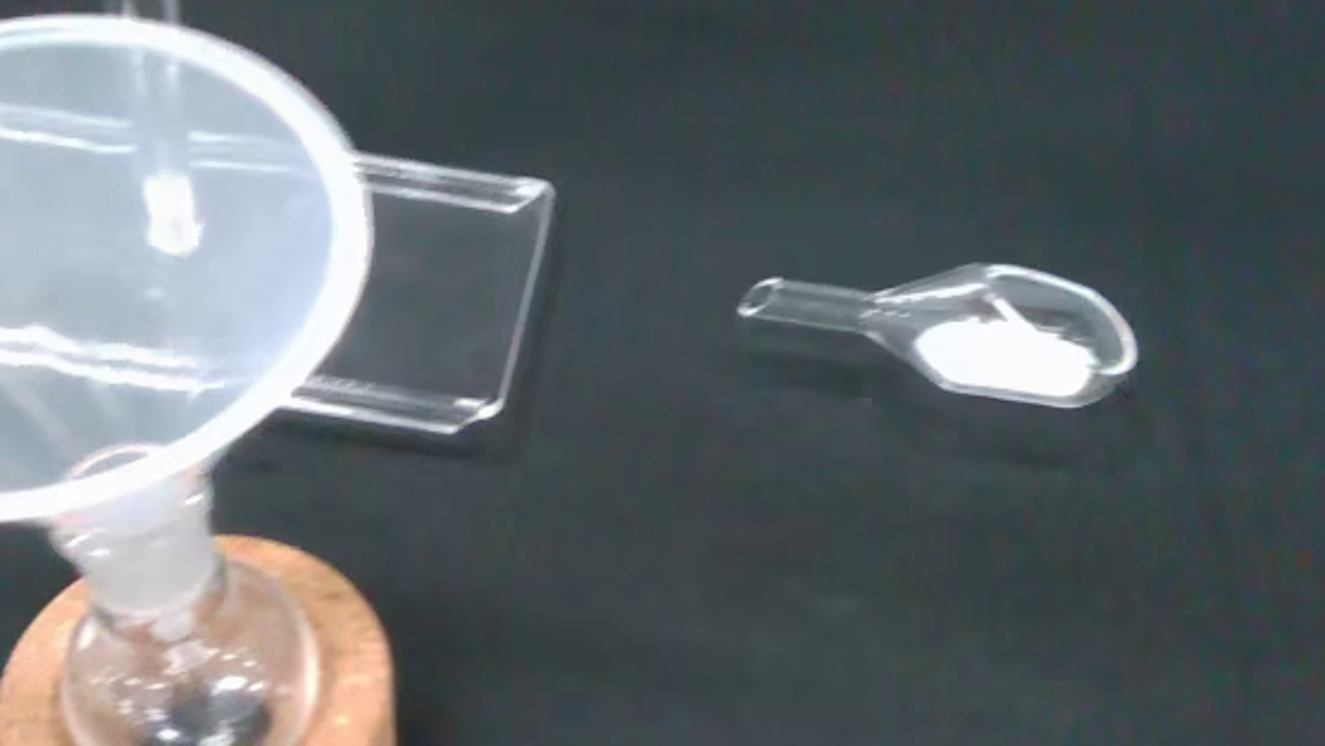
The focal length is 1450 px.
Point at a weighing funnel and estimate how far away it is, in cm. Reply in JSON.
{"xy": [997, 337], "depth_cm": 40.2}
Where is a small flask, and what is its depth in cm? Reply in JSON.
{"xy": [189, 682], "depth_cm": 28.4}
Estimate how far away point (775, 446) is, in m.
0.394
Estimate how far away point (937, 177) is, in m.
0.466
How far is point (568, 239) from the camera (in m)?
0.440
